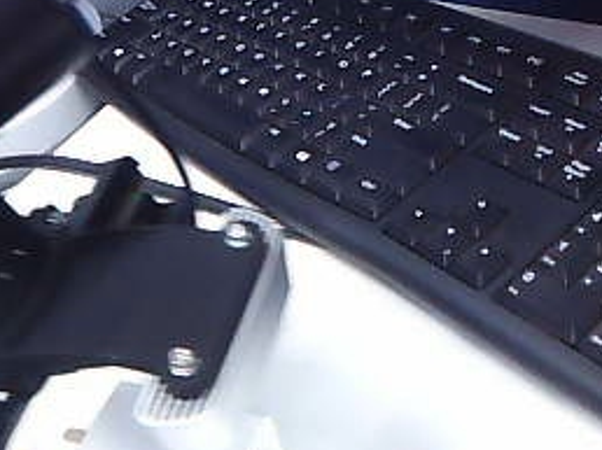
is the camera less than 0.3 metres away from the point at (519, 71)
no
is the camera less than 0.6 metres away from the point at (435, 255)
yes
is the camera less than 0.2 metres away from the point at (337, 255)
no
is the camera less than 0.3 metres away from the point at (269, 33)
no
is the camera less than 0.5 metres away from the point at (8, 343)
yes
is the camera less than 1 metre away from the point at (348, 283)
yes
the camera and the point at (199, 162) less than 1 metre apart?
yes
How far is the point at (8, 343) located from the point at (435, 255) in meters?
approx. 0.200 metres
